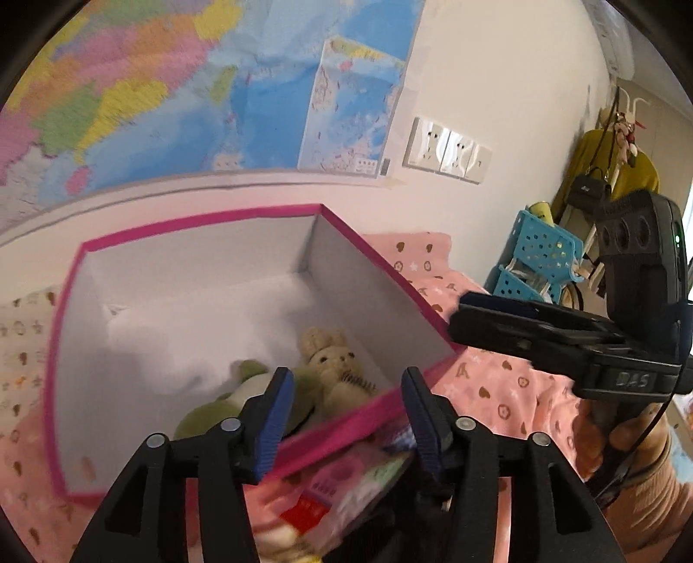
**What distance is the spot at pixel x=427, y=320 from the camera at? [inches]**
It's about 8.6 in away.

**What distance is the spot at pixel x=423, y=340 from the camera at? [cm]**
I'd estimate 22.5 cm.

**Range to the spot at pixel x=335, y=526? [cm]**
About 12.0 cm from the camera.

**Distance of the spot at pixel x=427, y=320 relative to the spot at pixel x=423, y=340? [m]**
~0.019 m

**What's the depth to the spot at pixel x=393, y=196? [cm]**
The depth is 41.1 cm.

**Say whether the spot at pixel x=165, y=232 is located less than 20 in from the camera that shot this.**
Yes.

